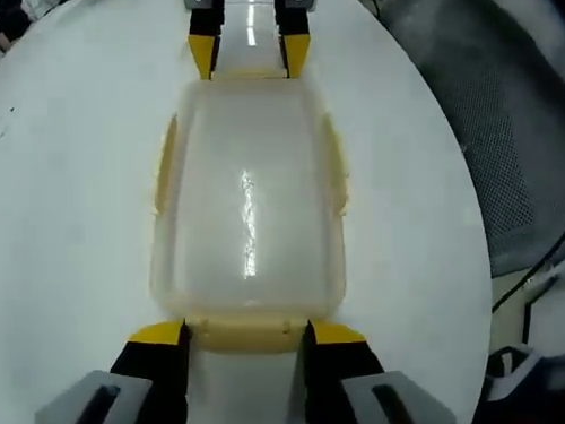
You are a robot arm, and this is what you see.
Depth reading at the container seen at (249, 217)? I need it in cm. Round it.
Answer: 14 centimeters
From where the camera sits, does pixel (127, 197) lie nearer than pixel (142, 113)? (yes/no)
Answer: Yes
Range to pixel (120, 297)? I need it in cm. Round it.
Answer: 12 centimeters
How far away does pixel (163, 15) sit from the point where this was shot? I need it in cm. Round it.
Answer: 24 centimeters
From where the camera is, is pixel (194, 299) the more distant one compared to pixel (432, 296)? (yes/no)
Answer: No
